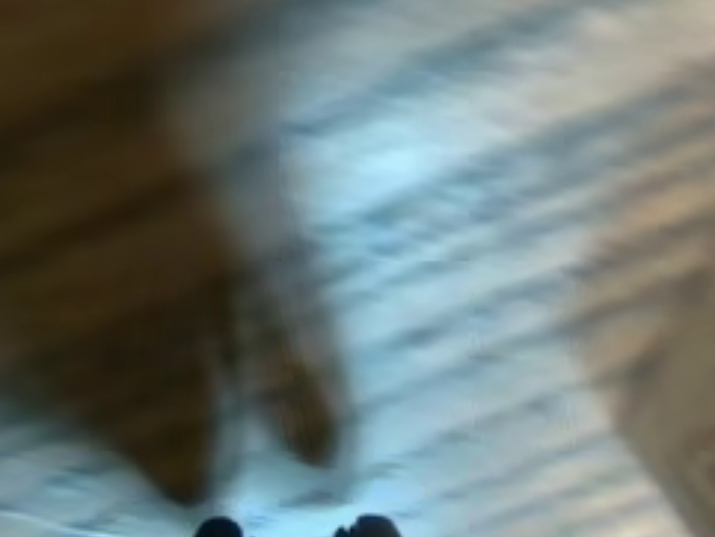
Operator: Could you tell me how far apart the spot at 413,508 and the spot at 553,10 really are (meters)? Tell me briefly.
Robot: The spot at 413,508 and the spot at 553,10 sit about 0.057 m from each other.
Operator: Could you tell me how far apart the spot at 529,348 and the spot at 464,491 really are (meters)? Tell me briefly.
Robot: The spot at 529,348 and the spot at 464,491 sit about 0.020 m from each other.
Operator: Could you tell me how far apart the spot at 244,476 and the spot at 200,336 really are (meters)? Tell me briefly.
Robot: The spot at 244,476 and the spot at 200,336 sit about 0.019 m from each other.
